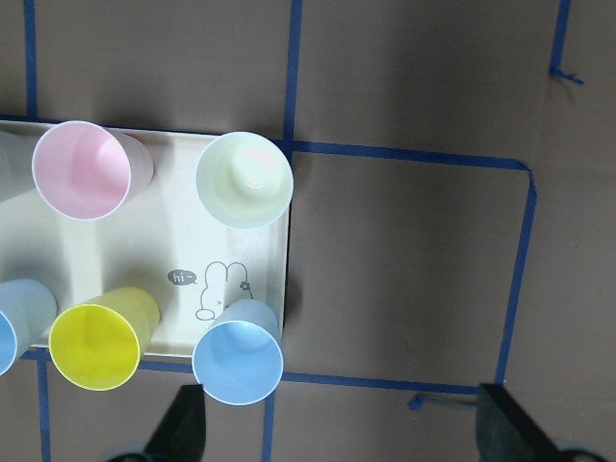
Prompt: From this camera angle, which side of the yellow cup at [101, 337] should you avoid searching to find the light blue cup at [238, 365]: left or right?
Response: left

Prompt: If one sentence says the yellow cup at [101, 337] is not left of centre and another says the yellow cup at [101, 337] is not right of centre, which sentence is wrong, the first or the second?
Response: the first

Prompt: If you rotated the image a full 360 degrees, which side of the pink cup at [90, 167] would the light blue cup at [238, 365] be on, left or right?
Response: right

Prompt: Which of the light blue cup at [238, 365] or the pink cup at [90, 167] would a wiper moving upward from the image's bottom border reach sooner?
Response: the light blue cup

